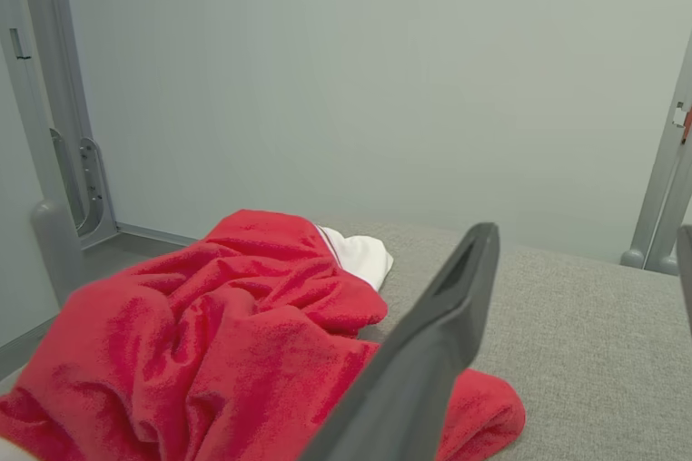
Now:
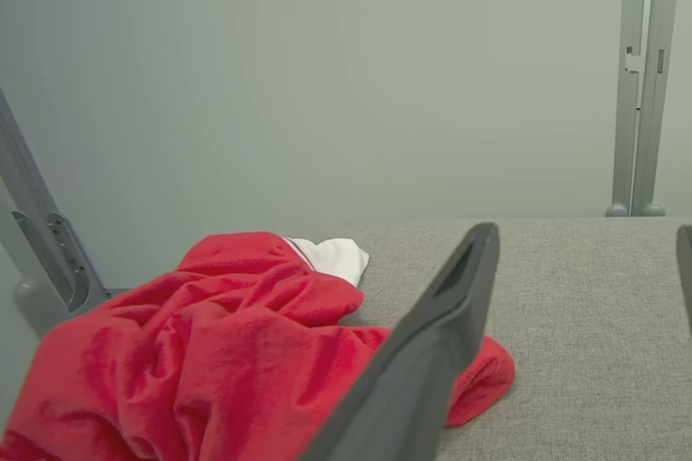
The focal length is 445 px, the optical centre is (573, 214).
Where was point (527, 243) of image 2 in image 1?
[550, 281]
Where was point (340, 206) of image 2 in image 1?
[364, 194]
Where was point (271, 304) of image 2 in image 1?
[298, 301]
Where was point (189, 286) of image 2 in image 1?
[219, 261]
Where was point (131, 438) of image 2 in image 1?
[138, 422]
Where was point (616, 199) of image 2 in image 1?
[634, 245]
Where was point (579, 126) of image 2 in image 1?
[616, 168]
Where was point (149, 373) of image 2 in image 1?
[169, 354]
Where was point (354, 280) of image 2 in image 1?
[376, 284]
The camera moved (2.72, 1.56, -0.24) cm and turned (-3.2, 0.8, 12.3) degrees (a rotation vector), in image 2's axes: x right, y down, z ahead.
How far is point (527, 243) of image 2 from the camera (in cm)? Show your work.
Match in image 1: (550, 281)
Lens distortion: small
Without the rotation = (550, 281) rotated by (3.2, -0.8, -12.3) degrees = (556, 260)
Parallax in x = 556 - 527 = 29 px
Pixels from centre = 556 - 573 = -17 px
Depth = (focal length * move right - pixels from centre * move ahead) / parallax = (445 * 2.72 - (-17) * (-0.24)) / 29 = (1210.4 - 4.08) / 29 = 1206.32 / 29 = 41.6 cm
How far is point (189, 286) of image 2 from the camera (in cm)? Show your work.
Match in image 1: (219, 261)
Lens distortion: too large to triangulate
Estimated depth ≈ 26.5 cm
